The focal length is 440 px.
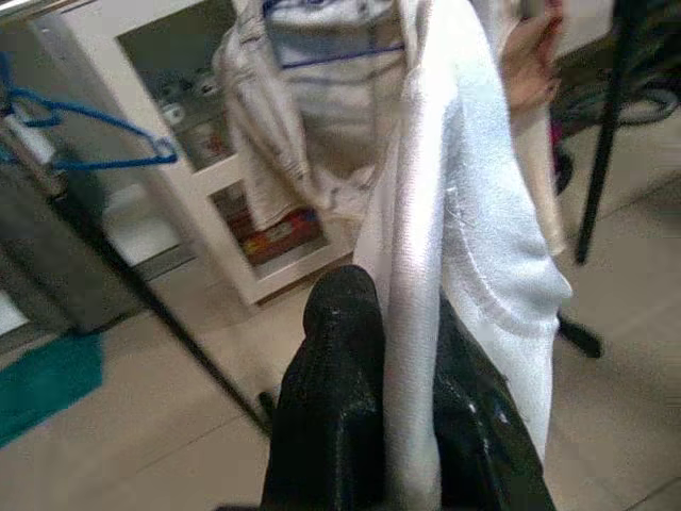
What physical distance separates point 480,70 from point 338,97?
51.6 cm

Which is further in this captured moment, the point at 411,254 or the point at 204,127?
the point at 204,127

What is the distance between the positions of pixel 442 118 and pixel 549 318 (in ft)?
0.277

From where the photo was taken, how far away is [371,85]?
575mm

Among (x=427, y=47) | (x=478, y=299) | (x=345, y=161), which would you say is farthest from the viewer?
(x=345, y=161)

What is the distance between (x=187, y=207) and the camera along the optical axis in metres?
1.036

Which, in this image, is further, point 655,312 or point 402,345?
point 655,312

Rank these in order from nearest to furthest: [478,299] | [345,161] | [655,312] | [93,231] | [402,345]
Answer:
1. [402,345]
2. [478,299]
3. [93,231]
4. [345,161]
5. [655,312]

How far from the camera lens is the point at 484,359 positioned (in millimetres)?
68

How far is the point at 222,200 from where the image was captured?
1.089 m

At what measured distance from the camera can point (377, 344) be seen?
2.70 inches

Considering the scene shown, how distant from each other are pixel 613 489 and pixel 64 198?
39.28 inches

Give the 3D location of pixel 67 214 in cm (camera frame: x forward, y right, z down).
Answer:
(48.2, -31.3, -5.2)

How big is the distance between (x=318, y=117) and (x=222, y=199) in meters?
0.536

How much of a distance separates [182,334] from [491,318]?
0.601 metres

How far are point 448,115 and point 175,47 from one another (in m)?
0.950

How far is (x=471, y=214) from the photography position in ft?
0.368

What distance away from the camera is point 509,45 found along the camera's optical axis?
52.9 centimetres

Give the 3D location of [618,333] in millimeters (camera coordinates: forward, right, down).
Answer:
(941, 603, 160)

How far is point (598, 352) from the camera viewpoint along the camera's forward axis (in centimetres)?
91.5

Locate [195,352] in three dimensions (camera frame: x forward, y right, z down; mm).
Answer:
(664, -230, 143)

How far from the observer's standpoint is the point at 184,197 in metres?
1.018
